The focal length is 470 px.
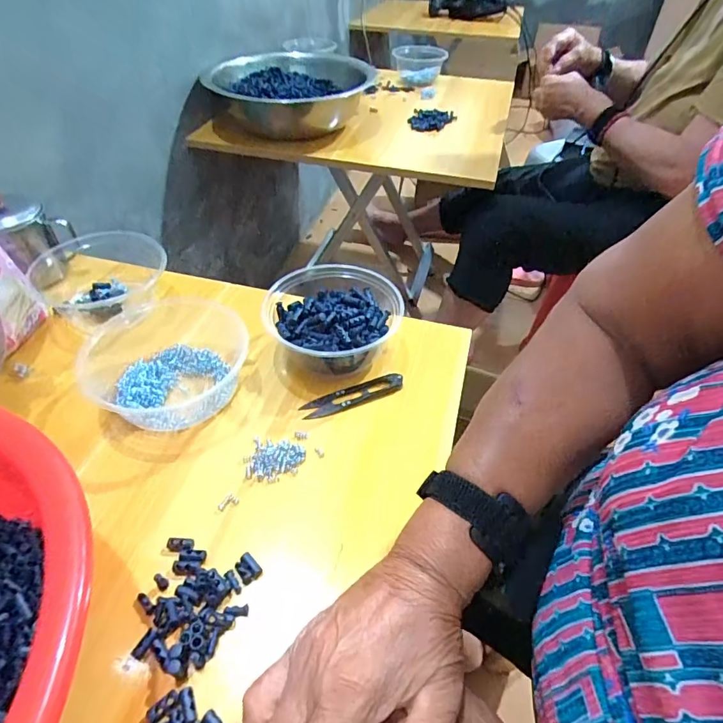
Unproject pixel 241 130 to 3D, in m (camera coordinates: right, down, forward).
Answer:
(-0.237, -0.455, 0.919)

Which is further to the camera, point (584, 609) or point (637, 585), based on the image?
point (584, 609)

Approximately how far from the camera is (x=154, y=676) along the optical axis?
293mm

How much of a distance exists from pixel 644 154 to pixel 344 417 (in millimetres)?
746

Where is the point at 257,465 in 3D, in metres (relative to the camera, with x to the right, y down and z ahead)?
(-0.089, 0.089, 0.398)

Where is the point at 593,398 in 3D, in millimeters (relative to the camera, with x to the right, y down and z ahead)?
(138, 22, 276)

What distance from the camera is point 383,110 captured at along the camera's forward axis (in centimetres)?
100.9

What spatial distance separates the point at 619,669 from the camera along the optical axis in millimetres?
225

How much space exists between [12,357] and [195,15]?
71.3cm

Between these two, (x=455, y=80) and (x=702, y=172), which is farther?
(x=455, y=80)

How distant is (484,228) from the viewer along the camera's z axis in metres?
0.893

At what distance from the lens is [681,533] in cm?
18.6

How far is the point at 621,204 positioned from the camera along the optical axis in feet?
2.755

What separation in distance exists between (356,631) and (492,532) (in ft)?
0.315

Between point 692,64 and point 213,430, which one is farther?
point 692,64

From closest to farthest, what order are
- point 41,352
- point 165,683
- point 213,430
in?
point 165,683, point 213,430, point 41,352

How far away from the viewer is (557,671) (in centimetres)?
26.9

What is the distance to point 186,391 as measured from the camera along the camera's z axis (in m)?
0.446

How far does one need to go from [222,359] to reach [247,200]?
0.785 metres

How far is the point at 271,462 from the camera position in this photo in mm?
398

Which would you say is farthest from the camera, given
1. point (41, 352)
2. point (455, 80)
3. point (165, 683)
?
point (455, 80)

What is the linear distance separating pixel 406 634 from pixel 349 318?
10.79 inches

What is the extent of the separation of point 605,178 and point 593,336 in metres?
0.706
